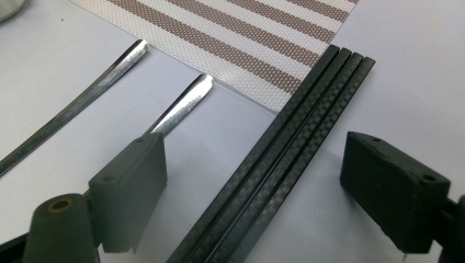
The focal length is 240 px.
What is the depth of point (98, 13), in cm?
15.8
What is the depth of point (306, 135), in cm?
10.7
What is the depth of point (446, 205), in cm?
5.8
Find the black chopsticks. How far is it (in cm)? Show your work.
Position in the image: (285, 153)
Edge pixels: (252, 147), (296, 181)
Apparent size = √((296 − 252)² + (181 − 147)²) = 56 px
Real size ≈ 2.3 cm
Depth = focal length × real size ÷ apparent size = 240 × 2.3 ÷ 56 = 9.9 cm
